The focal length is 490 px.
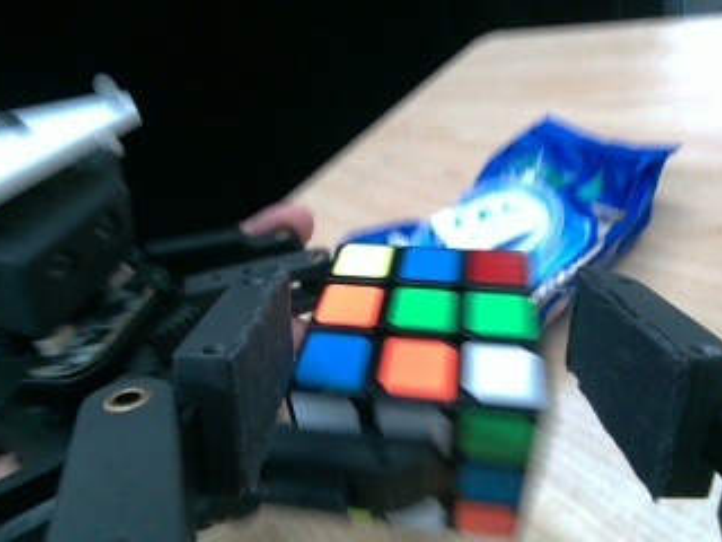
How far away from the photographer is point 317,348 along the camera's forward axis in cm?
11.5

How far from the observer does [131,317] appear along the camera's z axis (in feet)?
0.479

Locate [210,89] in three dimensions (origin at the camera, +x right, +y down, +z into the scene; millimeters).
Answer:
(-268, -327, 896)

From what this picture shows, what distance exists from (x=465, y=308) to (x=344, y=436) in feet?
0.142

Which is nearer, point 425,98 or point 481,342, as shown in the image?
point 481,342

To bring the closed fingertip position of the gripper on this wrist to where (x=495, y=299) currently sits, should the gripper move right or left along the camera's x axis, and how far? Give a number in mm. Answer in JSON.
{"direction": "right", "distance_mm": 19}

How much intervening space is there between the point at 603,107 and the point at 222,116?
716 mm

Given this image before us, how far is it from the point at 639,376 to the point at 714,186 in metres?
0.279

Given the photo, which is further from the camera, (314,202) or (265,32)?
(265,32)

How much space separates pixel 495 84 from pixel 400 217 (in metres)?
0.205

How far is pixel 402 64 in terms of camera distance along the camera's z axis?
1136 mm

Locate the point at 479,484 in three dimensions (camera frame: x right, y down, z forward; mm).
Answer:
(28, 50, 112)

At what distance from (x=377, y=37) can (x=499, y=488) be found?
1127mm

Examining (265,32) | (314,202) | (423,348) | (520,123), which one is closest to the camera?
(423,348)

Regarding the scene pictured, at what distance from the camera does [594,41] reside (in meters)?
0.467

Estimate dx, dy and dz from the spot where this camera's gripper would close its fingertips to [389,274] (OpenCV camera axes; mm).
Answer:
(-8, -6, 23)

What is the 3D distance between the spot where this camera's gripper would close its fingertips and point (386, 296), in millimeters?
18

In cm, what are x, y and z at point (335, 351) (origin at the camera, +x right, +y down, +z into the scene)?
(-0.6, 1.9, 11.5)

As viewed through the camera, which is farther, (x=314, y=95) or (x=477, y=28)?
(x=477, y=28)

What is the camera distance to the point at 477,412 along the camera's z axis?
0.335ft

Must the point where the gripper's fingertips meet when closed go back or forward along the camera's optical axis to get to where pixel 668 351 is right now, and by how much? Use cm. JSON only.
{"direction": "back", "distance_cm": 5.4}

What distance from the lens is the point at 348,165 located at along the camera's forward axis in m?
0.515

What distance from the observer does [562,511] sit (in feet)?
0.643

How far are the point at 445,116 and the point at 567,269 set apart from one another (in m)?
0.305

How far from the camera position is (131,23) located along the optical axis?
812 mm

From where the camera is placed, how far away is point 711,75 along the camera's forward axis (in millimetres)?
348

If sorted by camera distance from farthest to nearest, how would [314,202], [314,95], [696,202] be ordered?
1. [314,95]
2. [314,202]
3. [696,202]
